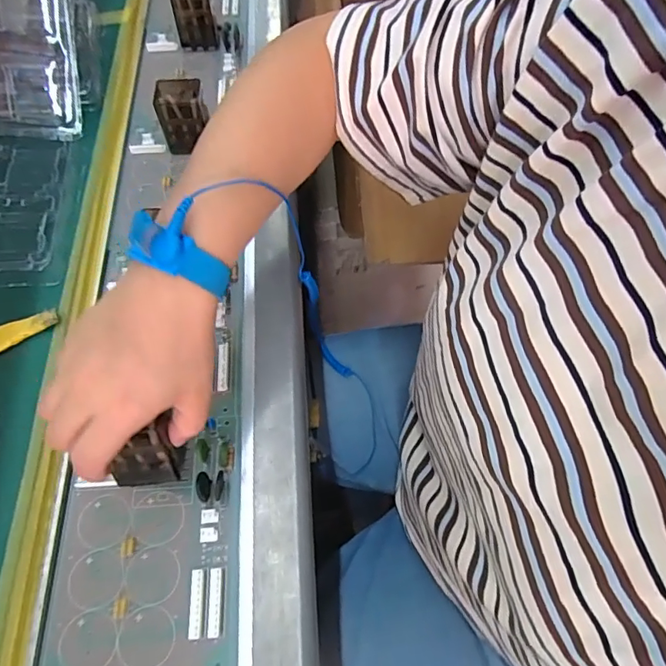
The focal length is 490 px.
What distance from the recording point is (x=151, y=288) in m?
0.266

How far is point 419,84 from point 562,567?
260 millimetres

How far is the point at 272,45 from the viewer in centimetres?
33.9

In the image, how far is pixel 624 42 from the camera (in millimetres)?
200

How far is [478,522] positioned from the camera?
0.960 feet

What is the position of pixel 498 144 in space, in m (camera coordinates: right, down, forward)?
(0.091, -0.103, 0.269)

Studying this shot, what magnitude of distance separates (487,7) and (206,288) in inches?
8.22

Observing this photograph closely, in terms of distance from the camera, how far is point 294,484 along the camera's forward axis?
0.342 metres

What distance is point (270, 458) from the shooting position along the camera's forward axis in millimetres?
351

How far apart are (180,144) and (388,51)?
271 millimetres

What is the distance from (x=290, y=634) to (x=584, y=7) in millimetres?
365

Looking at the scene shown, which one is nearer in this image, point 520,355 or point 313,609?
point 520,355

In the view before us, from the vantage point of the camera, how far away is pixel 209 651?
310 mm

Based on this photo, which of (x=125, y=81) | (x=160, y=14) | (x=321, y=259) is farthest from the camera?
(x=321, y=259)

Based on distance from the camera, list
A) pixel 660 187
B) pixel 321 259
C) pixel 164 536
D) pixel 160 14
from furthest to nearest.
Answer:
pixel 321 259 > pixel 160 14 > pixel 164 536 > pixel 660 187

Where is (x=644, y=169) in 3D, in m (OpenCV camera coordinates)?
(0.128, -0.067, 0.203)

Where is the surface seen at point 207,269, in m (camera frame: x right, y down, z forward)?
(-0.070, -0.035, 0.275)

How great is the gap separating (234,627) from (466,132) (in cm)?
33.9

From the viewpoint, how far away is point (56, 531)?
338 millimetres

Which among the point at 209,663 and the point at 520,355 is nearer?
the point at 520,355

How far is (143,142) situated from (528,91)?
398mm

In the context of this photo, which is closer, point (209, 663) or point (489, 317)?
point (489, 317)

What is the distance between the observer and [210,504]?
0.345 m
